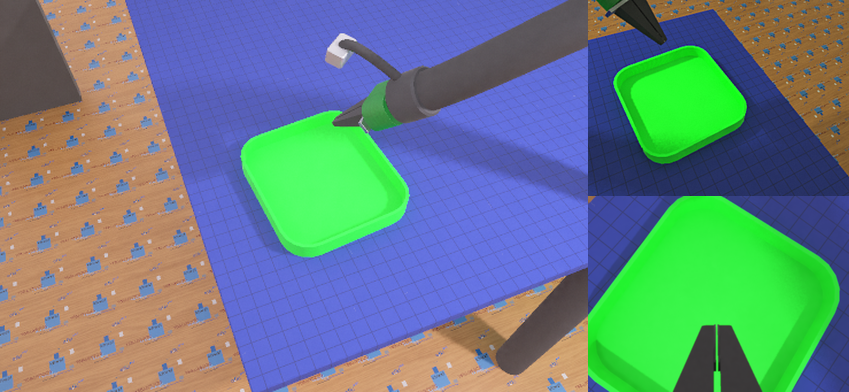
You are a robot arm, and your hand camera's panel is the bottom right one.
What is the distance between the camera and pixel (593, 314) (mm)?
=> 265
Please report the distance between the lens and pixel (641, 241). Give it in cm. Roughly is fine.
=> 32
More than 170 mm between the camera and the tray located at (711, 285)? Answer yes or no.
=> yes
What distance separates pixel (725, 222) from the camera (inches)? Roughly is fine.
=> 13
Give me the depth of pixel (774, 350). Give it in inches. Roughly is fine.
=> 12
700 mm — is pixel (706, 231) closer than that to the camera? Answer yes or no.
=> yes
